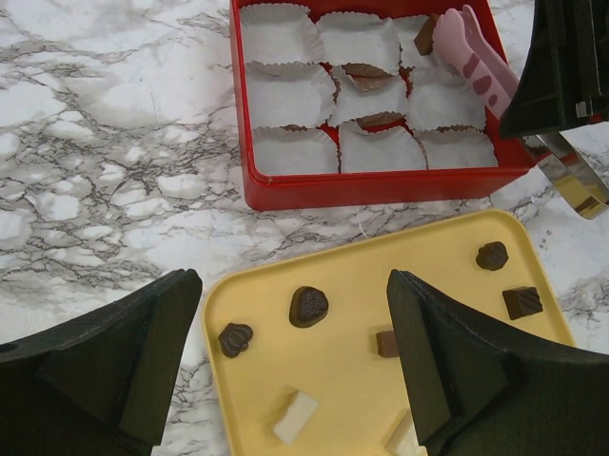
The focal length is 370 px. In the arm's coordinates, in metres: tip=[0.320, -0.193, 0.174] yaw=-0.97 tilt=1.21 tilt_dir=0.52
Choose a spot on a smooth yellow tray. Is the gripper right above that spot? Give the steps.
Smooth yellow tray: at (328, 360)
Where the gripper would land: (258, 318)
Error right in the picture ≈ 0.056 m
Error up in the picture ≈ -0.031 m
Picture right, in the arm's axes = (cos(yaw), sin(yaw)) = (cos(-0.97), sin(-0.97)) = (0.565, -0.825)
Picture up, in the arm's axes = (-sin(yaw), cos(yaw)) = (0.825, 0.565)
Move = error right * picture right + error up * picture up = 0.056 * (0.565, -0.825) + (-0.031) * (0.825, 0.565) = (0.006, -0.064) m
Target = tip + move = (0.320, -0.193) + (0.006, -0.064) = (0.326, -0.257) m
Distance to move = sqrt(0.006^2 + (-0.064)^2) = 0.064 m
Lined up (within 0.02 m)? 0.064 >= 0.02, so no
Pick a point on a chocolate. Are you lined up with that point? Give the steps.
Chocolate: at (309, 306)
Where the gripper would land: (258, 318)
Error right in the picture ≈ 0.037 m
Error up in the picture ≈ 0.008 m
Picture right, in the arm's axes = (cos(yaw), sin(yaw)) = (cos(-0.97), sin(-0.97)) = (0.565, -0.825)
Picture up, in the arm's axes = (-sin(yaw), cos(yaw)) = (0.825, 0.565)
Move = error right * picture right + error up * picture up = 0.037 * (0.565, -0.825) + 0.008 * (0.825, 0.565) = (0.028, -0.026) m
Target = tip + move = (0.320, -0.193) + (0.028, -0.026) = (0.348, -0.219) m
Distance to move = sqrt(0.028^2 + (-0.026)^2) = 0.038 m
Lined up (within 0.02 m)? 0.038 >= 0.02, so no
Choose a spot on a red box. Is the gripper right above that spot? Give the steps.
Red box: at (286, 192)
Where the gripper would land: (258, 318)
Error right in the picture ≈ 0.013 m
Error up in the picture ≈ 0.090 m
Picture right, in the arm's axes = (cos(yaw), sin(yaw)) = (cos(-0.97), sin(-0.97)) = (0.565, -0.825)
Picture up, in the arm's axes = (-sin(yaw), cos(yaw)) = (0.825, 0.565)
Move = error right * picture right + error up * picture up = 0.013 * (0.565, -0.825) + 0.090 * (0.825, 0.565) = (0.082, 0.040) m
Target = tip + move = (0.320, -0.193) + (0.082, 0.040) = (0.402, -0.153) m
Distance to move = sqrt(0.082^2 + 0.040^2) = 0.091 m
Lined up (within 0.02 m)? 0.091 >= 0.02, so no
